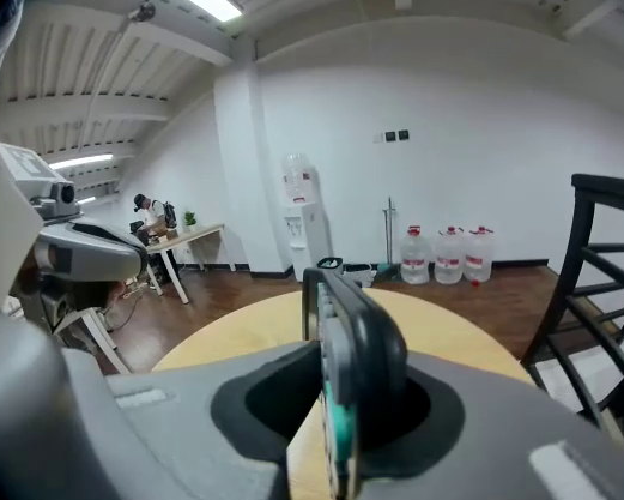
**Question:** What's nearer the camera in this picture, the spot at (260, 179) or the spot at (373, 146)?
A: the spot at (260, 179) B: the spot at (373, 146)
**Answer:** B

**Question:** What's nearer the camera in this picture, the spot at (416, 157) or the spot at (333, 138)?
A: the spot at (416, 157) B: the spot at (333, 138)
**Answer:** A

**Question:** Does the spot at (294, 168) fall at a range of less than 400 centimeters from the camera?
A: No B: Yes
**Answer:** B

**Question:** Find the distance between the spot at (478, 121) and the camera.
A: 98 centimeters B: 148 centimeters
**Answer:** A

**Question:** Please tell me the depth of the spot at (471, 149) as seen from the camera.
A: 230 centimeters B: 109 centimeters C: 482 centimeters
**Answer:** B

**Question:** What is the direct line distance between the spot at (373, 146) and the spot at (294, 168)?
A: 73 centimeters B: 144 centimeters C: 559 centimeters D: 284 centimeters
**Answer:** A

